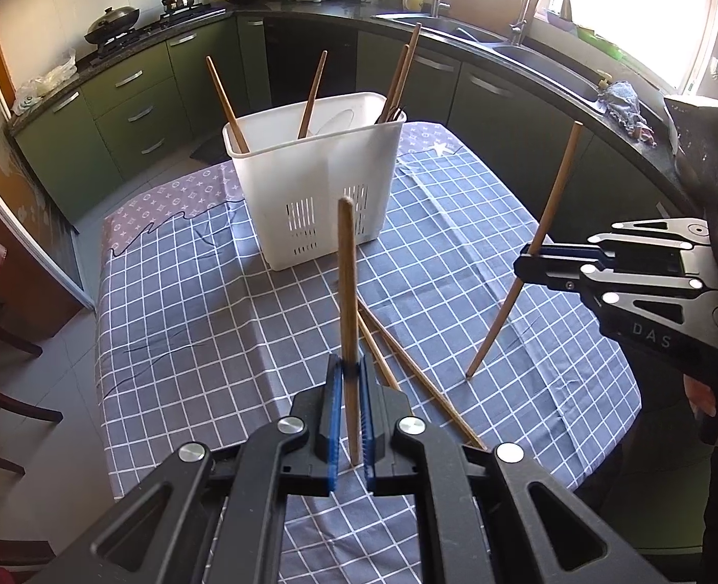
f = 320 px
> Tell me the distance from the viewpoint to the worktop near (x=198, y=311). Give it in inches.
Estimated at 12 inches.
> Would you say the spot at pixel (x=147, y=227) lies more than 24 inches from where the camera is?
no
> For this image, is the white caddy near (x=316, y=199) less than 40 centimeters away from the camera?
yes
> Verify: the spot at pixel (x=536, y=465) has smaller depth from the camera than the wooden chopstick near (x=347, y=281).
yes
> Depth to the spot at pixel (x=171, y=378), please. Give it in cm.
Close to 27 centimeters.
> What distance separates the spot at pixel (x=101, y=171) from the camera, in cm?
114 centimeters, roughly.
